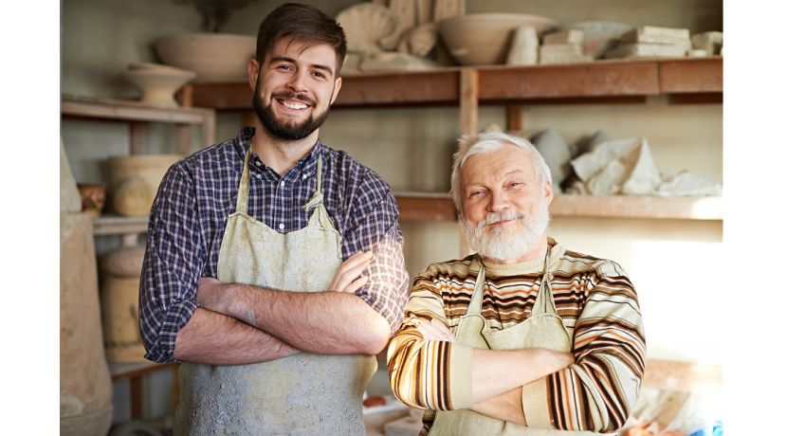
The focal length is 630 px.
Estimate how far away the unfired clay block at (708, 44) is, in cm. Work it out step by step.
Edge pixels: (691, 42), (722, 42)
Physical size ~ 12.1 cm
Size in the image = 722 - 691 = 31 px
Distance = focal length * physical size / size in the image = 630 * 12.1 / 31 = 245.9 cm
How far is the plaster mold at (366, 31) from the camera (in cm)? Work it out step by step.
Edge pixels: (335, 18), (397, 18)
Physical size ~ 31.9 cm
Size in the image = 397 - 335 = 62 px
Distance = focal length * physical size / size in the image = 630 * 31.9 / 62 = 324.1 cm
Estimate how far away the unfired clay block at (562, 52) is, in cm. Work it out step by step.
Edge pixels: (538, 58), (592, 56)
Physical size ~ 22.2 cm
Size in the image = sqrt((592 - 538)**2 + (58 - 56)**2) = 54 px
Distance = focal length * physical size / size in the image = 630 * 22.2 / 54 = 259.0 cm
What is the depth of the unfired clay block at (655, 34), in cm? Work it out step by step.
Edge pixels: (622, 34), (689, 36)
Physical size ~ 26.3 cm
Size in the image = sqrt((689 - 622)**2 + (36 - 34)**2) = 67 px
Distance = focal length * physical size / size in the image = 630 * 26.3 / 67 = 247.3 cm
